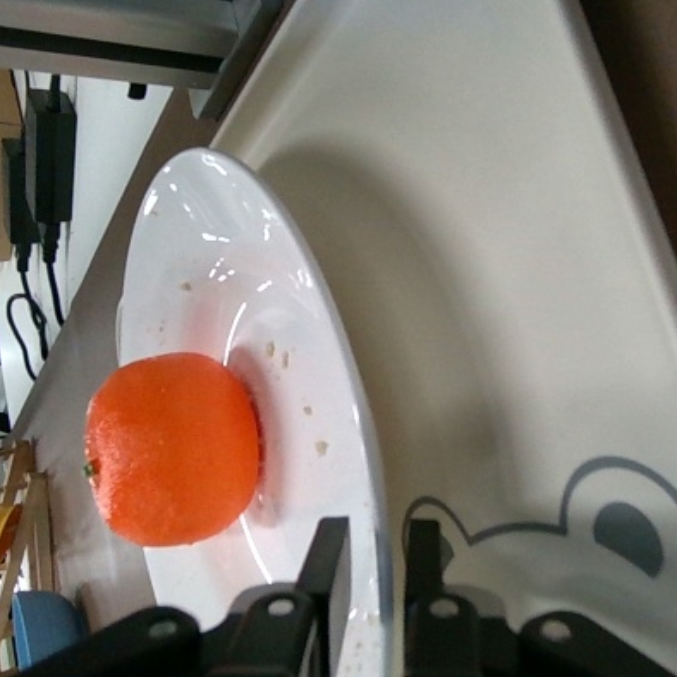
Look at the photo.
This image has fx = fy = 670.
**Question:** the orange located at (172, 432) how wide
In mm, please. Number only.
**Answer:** 63

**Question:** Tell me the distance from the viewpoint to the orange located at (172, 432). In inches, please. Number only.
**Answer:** 9.5

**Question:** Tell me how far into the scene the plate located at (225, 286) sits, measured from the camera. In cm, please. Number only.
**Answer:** 25.1

